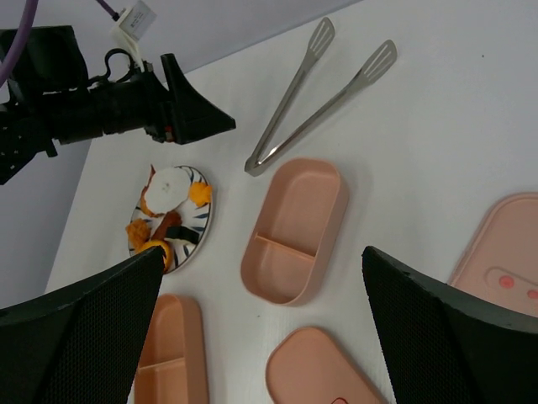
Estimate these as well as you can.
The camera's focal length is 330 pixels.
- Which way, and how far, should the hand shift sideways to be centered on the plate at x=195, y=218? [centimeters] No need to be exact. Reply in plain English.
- Estimate: 12 centimeters left.
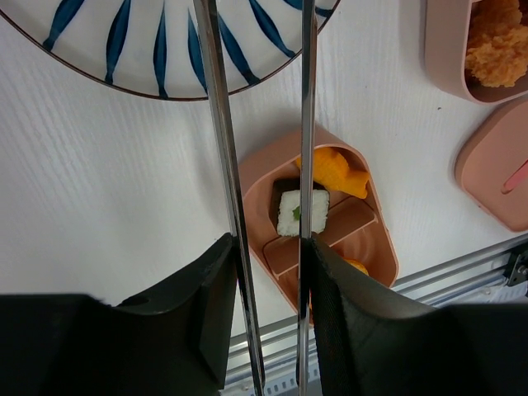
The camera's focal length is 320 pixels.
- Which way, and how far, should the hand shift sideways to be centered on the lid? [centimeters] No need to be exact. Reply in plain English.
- Estimate: 22 centimeters right.
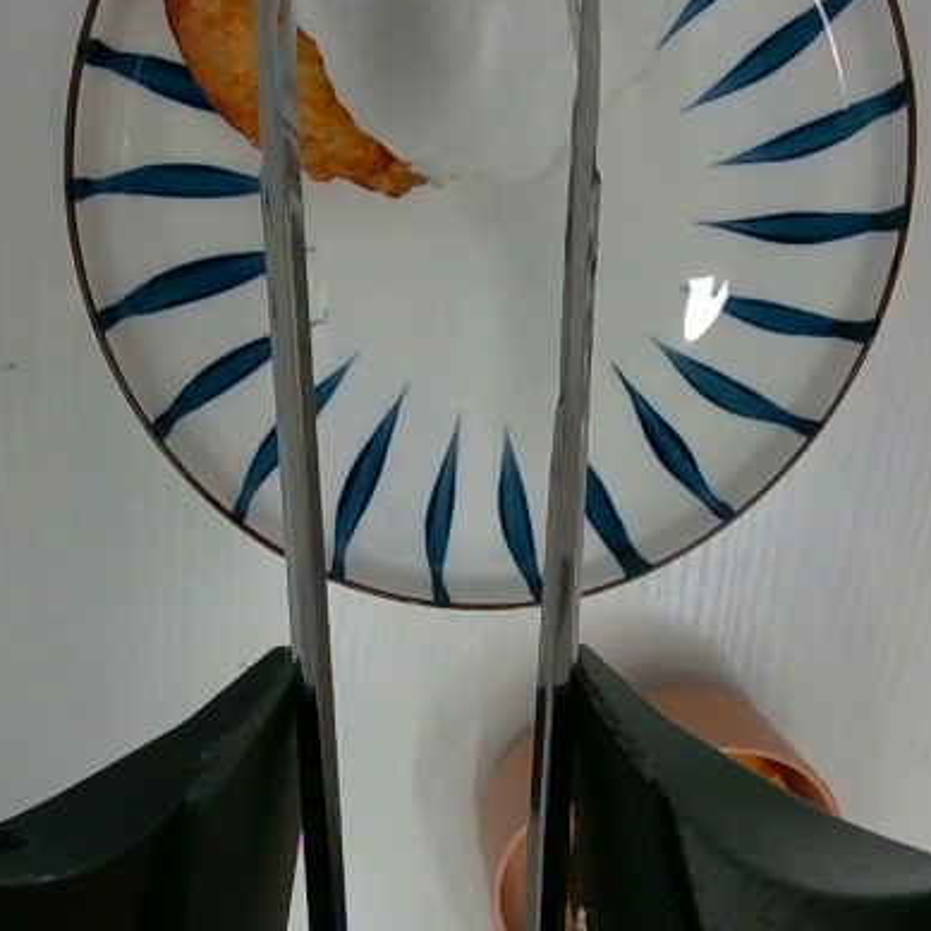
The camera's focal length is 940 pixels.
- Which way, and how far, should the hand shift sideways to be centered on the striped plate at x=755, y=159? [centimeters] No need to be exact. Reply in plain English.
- Estimate: 8 centimeters right.
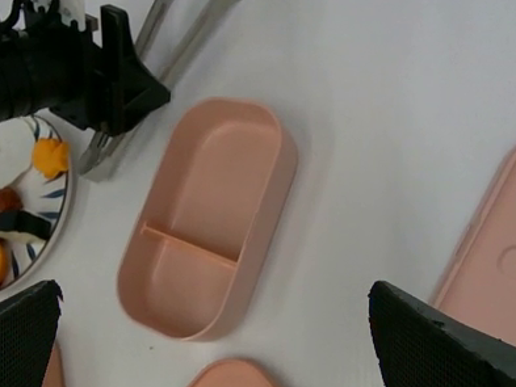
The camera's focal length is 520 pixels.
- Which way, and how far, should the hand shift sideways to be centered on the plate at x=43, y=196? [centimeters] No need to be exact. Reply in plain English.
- Estimate: 18 centimeters left.
